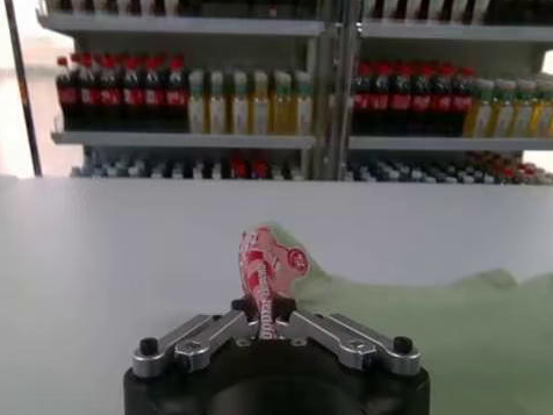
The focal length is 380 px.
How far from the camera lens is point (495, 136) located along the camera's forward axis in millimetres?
1404

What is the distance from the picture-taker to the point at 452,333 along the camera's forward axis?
0.297 m

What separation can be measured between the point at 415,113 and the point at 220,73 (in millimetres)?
672

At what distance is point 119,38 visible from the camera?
142.5 cm

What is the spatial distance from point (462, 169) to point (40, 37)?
1.841 meters

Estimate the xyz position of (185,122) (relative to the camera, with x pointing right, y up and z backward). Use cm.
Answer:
(-30.9, 28.5, -127.2)

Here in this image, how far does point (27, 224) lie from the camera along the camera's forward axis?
42.5 centimetres

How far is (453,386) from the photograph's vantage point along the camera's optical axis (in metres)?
0.248

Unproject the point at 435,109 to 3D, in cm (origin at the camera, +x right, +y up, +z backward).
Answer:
(53.1, 32.8, -134.9)

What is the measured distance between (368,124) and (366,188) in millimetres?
812

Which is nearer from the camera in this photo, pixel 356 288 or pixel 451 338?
pixel 451 338

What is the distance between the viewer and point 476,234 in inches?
18.77

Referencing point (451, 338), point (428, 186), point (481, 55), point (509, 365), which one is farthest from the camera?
point (481, 55)

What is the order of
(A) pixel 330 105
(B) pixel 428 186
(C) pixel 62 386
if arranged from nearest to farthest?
(C) pixel 62 386, (B) pixel 428 186, (A) pixel 330 105

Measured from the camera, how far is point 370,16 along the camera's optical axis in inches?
49.32

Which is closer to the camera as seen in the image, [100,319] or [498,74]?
[100,319]

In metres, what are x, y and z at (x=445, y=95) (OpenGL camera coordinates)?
(0.560, 0.372, -1.338)

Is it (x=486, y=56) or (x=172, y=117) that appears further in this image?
(x=486, y=56)

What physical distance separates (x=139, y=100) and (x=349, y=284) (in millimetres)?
1077

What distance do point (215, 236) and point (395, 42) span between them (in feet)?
4.623

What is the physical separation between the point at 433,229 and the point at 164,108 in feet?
3.282

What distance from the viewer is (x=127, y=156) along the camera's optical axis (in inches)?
57.31

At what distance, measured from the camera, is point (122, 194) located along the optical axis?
1.729 ft
